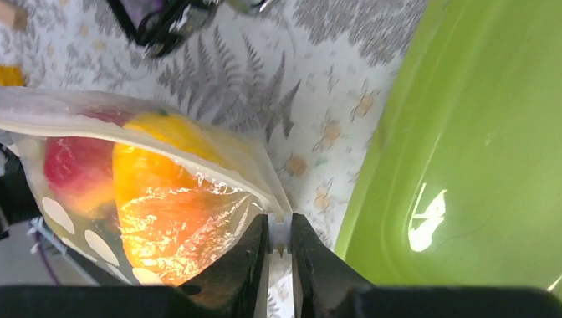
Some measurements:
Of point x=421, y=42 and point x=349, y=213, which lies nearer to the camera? point x=421, y=42
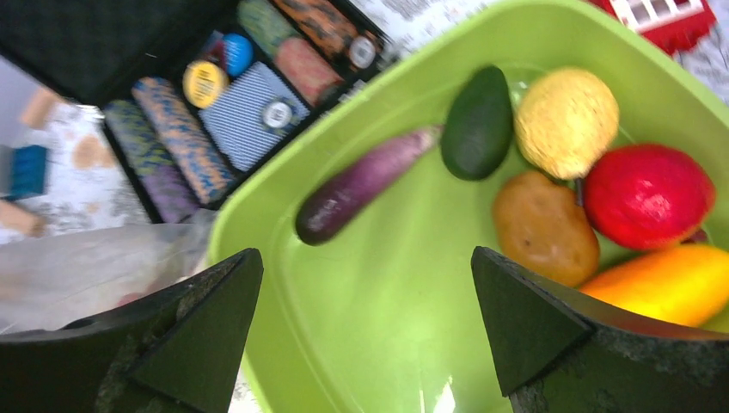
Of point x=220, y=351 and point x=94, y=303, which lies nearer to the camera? point x=220, y=351
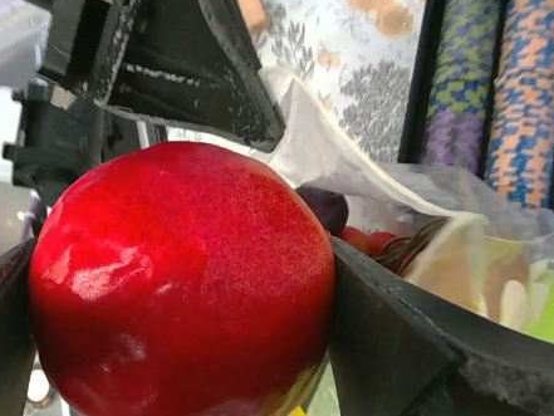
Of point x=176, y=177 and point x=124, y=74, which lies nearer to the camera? point x=176, y=177
